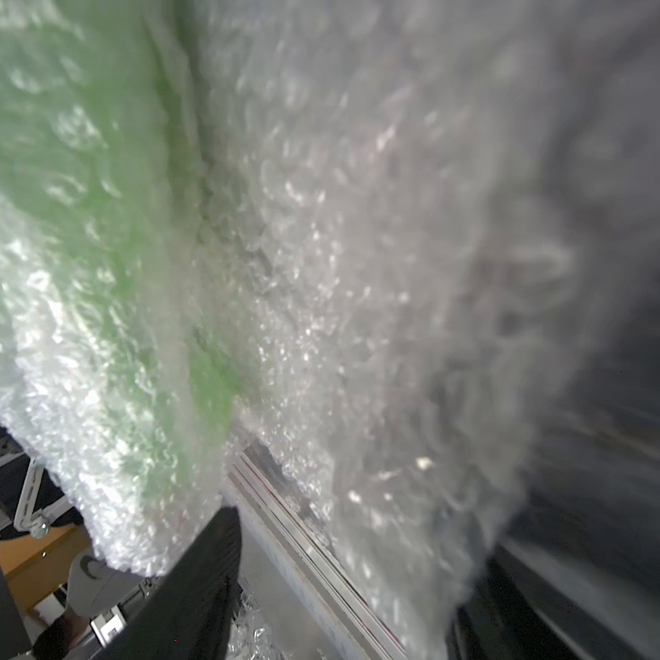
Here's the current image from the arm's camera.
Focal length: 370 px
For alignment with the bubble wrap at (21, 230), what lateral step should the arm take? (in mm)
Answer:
left by 61
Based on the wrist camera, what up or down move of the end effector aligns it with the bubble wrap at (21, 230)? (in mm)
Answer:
up by 71
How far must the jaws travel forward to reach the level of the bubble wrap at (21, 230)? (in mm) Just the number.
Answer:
8
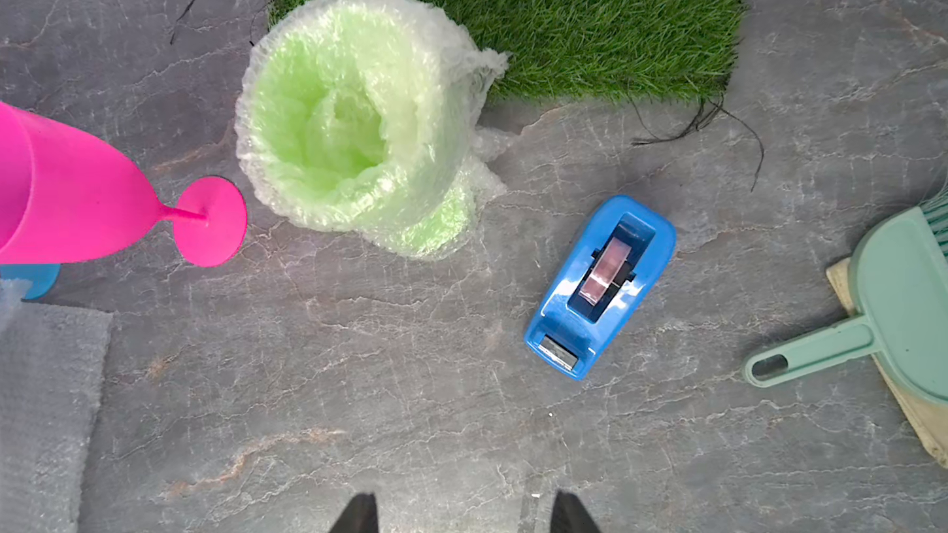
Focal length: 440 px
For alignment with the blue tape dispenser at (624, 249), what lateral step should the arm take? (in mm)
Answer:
right by 100
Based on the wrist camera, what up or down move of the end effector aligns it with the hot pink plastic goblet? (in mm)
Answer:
up by 5
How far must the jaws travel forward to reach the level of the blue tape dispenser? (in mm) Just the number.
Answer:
190
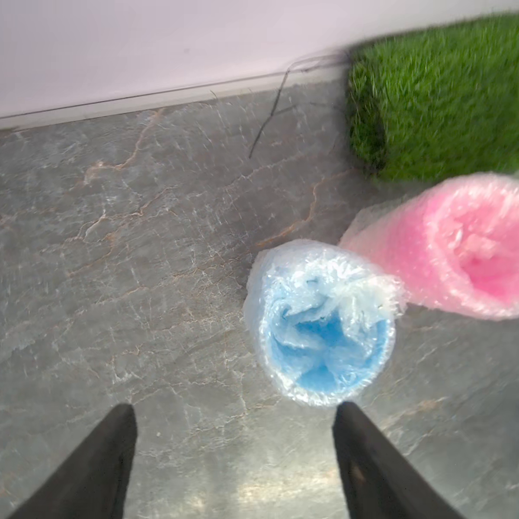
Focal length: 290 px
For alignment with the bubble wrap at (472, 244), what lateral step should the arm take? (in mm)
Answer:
right by 189
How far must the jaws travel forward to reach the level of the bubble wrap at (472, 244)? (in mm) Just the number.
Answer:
144
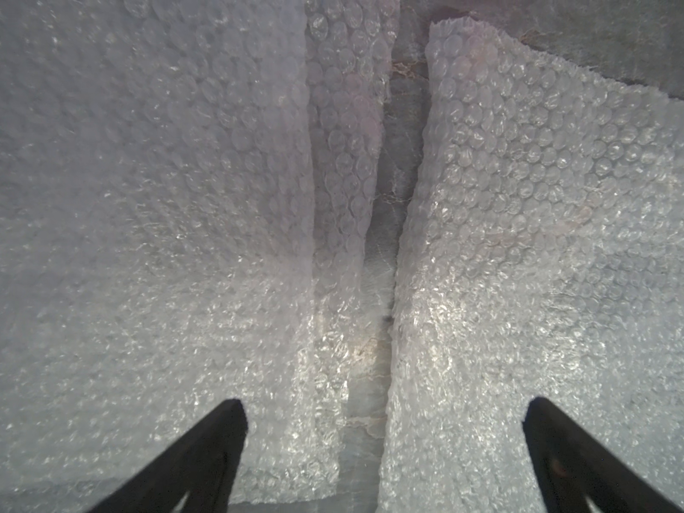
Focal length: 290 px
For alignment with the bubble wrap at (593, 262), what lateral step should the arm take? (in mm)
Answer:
right by 144
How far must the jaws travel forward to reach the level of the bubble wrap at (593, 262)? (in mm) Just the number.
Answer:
106
